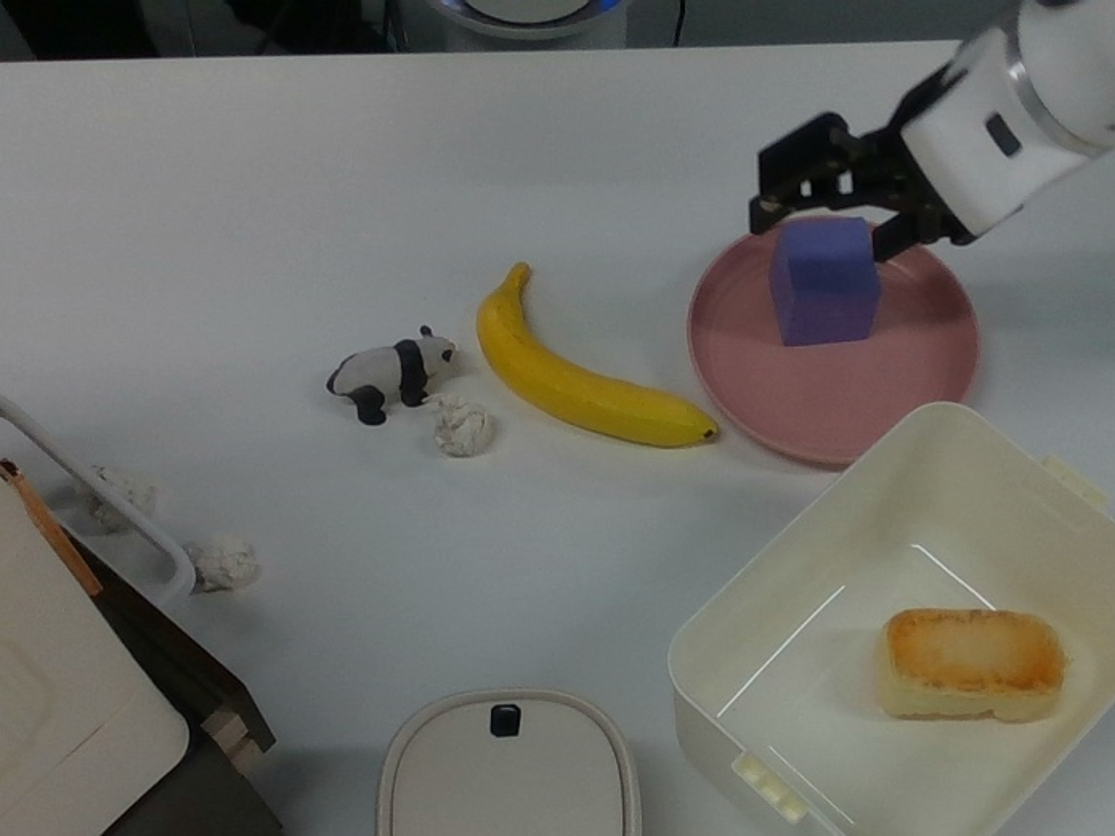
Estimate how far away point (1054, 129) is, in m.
0.67
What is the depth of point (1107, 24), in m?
0.62
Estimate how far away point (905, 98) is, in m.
0.75
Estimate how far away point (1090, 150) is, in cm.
68.4
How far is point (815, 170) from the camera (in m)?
0.77
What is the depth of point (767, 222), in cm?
83.0
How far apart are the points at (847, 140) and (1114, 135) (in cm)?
14.2
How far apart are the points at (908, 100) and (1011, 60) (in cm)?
8.8
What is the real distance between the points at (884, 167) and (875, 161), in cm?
0.7
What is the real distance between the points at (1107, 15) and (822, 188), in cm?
20.4
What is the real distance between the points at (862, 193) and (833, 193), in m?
0.02
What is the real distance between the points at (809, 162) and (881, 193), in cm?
4.8
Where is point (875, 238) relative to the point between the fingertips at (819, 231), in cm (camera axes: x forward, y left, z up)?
2.0, -3.7, 0.1
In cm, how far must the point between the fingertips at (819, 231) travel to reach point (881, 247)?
4.4
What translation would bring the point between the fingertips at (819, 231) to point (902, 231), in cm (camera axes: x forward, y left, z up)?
-0.2, -5.0, 0.0
